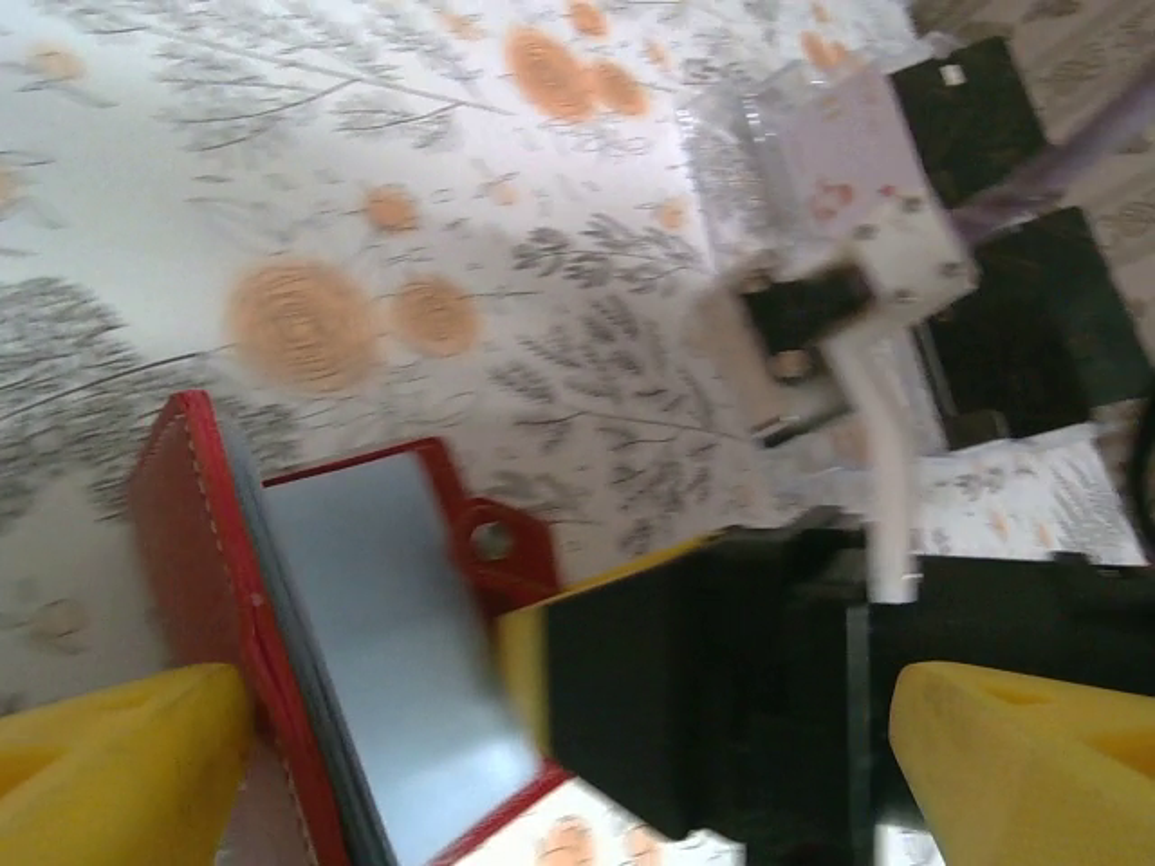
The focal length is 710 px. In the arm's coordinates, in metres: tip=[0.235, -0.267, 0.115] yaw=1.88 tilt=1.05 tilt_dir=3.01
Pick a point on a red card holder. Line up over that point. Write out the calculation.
Red card holder: at (213, 603)
Spot straight below the gripper: (355, 725)
Gap right in the image ≈ -0.041 m
Gap up in the image ≈ 0.015 m
Image right, in the arm's axes = (cos(yaw), sin(yaw)) = (cos(1.88), sin(1.88)) = (-0.304, 0.953)
Image up, in the arm's axes = (-sin(yaw), cos(yaw)) = (-0.953, -0.304)
Move = gap right × image right + gap up × image up = -0.041 × (-0.304, 0.953) + 0.015 × (-0.953, -0.304) = (-0.002, -0.044) m
New position = tip + move = (0.235, -0.267) + (-0.002, -0.044) = (0.233, -0.311) m
Length of the move = √((-0.002)² + (-0.044)²) = 0.044 m
Already lined up (within 0.02 m)? 0.044 ≥ 0.02, so no
